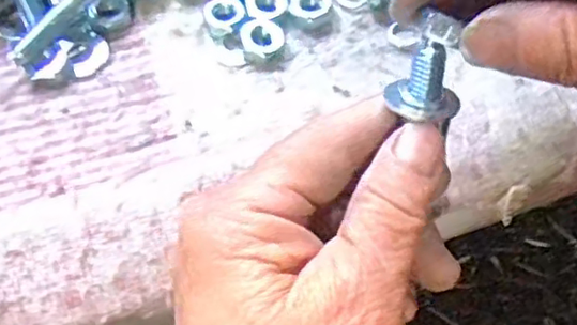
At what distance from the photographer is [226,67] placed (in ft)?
0.87

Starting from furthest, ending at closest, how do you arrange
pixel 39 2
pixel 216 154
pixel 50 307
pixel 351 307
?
pixel 39 2, pixel 216 154, pixel 50 307, pixel 351 307

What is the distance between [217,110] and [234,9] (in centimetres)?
4.6

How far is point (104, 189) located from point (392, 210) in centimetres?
10.7

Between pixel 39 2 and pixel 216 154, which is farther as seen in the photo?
pixel 39 2

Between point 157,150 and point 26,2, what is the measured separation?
8.0 centimetres

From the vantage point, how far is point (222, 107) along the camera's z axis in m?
0.26

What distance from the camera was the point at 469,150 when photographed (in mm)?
242

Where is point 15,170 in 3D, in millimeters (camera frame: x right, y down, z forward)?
(-94, 3, 239)

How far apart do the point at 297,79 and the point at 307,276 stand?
11.7 centimetres

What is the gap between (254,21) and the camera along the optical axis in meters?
0.27

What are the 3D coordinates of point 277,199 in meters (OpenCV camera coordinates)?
(-0.003, 0.009, 0.171)

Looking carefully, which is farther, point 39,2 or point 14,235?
point 39,2

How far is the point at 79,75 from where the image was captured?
0.27 meters

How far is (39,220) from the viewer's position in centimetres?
22.5

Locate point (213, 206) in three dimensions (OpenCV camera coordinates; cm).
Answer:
(-1.8, 1.1, 16.8)

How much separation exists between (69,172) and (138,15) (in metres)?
0.08

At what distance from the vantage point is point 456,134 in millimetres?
243

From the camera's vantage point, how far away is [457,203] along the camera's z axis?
0.787 feet

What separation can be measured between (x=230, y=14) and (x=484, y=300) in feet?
1.57

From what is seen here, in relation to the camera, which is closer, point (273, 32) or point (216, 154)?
point (216, 154)

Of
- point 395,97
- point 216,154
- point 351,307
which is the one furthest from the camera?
point 216,154

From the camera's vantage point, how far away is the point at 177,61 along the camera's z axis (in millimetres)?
270
